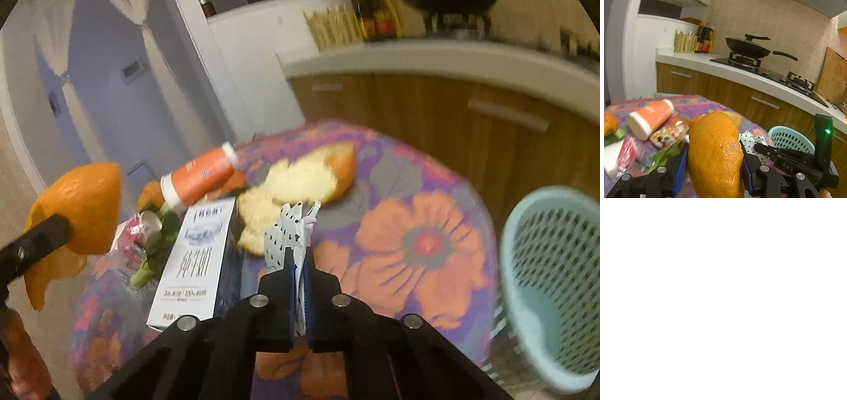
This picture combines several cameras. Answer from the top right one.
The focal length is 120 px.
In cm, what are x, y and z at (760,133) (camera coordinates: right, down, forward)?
(10.7, 10.2, 35.6)

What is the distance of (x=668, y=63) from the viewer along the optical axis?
2.195 feet

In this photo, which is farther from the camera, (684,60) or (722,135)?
(684,60)

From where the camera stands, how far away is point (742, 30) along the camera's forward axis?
3.289 ft

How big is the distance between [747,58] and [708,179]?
84.0 cm

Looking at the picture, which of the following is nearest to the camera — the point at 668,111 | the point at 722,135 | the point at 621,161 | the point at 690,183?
the point at 722,135

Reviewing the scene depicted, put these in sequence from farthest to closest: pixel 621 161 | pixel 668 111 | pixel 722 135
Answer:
pixel 668 111 > pixel 621 161 > pixel 722 135

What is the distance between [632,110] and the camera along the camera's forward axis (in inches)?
12.31

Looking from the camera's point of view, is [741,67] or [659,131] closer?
[659,131]

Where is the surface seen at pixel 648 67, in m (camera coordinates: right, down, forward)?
(-0.466, -0.213, 0.646)

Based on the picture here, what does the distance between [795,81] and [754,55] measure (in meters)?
0.317

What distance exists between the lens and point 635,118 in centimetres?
21.2

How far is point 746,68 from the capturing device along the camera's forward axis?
0.704 m

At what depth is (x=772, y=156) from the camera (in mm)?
178

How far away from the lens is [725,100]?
0.640 metres

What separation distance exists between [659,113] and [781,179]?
280 millimetres

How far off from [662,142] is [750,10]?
1190mm

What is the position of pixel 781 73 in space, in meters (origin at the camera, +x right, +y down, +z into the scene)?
(0.494, -0.232, 1.021)

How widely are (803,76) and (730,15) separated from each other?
0.843 m

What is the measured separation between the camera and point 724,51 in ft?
3.684

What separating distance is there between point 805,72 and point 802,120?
2.056 feet

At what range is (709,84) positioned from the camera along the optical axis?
0.638 metres
